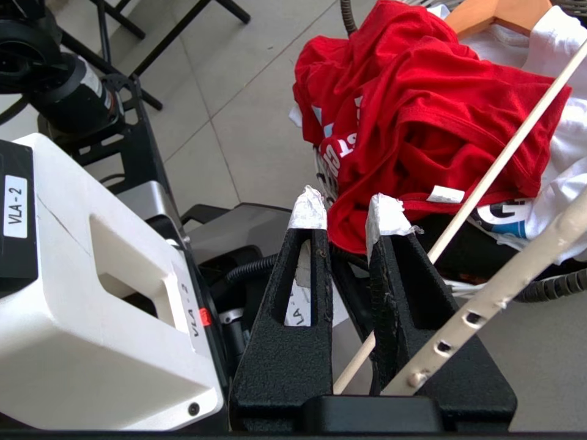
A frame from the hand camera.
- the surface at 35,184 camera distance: 24.1 centimeters.
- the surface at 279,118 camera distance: 99.0 centimeters.
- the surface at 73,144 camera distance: 57.1 centimeters.
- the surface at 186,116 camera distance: 122.1 centimeters.
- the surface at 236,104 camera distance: 109.7 centimeters.
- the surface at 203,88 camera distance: 119.7 centimeters.
